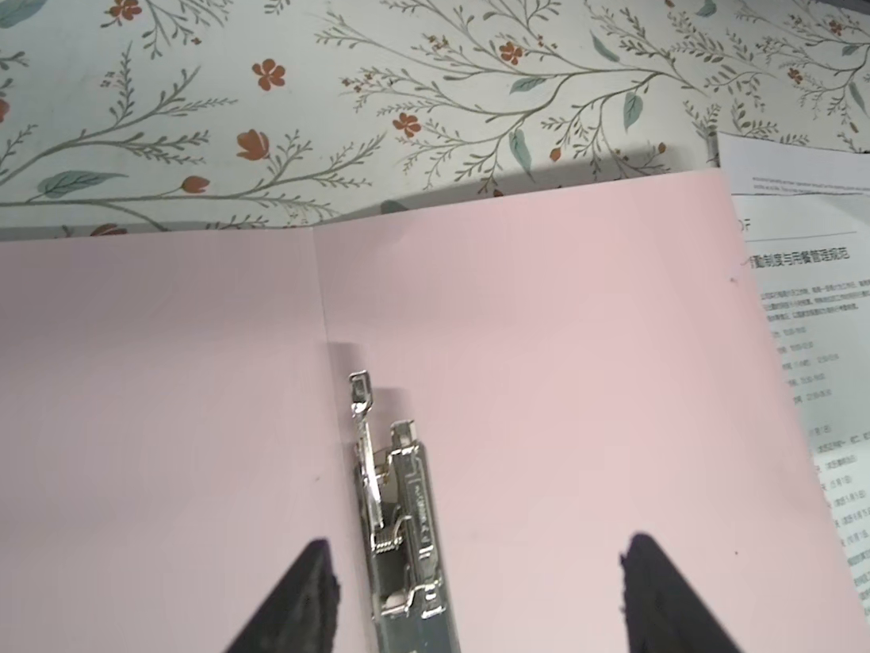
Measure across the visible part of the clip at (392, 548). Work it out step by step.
Physical size ≈ 3.0 cm
Opposite edges: (367, 553), (439, 541)
Apparent size = √((439 − 367)² + (553 − 541)²) = 73 px
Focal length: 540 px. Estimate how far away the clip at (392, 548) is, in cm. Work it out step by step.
Depth = focal length × physical size / apparent size = 540 × 3.0 / 73 = 22.2 cm
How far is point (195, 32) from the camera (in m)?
0.269
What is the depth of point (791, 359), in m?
0.342
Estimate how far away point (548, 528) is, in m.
0.251
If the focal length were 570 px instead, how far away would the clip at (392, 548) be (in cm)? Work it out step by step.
Depth = focal length × physical size / apparent size = 570 × 3.0 / 73 = 23.4 cm
